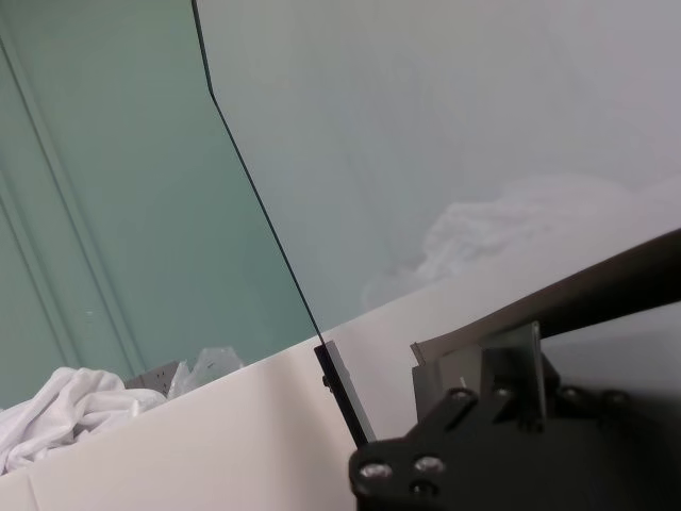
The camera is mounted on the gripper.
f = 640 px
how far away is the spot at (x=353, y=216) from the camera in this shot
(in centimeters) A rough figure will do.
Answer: 43
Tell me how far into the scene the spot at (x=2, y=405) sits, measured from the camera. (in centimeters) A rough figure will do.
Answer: 148
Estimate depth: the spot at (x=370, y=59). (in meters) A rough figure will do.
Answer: 0.28
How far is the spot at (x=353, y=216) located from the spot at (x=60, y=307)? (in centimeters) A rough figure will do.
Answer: 132
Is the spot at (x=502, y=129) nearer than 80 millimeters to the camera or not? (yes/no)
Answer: No
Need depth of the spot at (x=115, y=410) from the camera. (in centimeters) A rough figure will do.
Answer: 131
